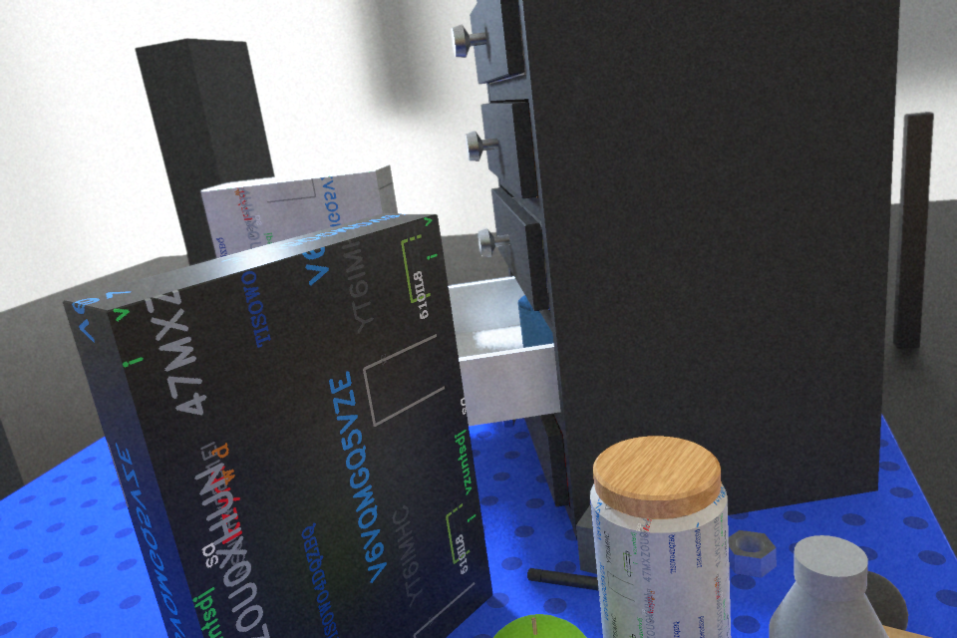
### Quick check: how far is the jar seen at (x=661, y=540) from the nut seen at (x=752, y=553) (centimeters)? Answer in JSON.
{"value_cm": 18.7}

### Pick the nearer of the spot at pixel (x=480, y=558) and the spot at pixel (x=211, y=358). Answer in JSON.
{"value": "spot at pixel (x=211, y=358)"}

### Find the depth of the box seen at (x=295, y=436). Use centimeters. Answer in JSON.
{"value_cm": 39.3}

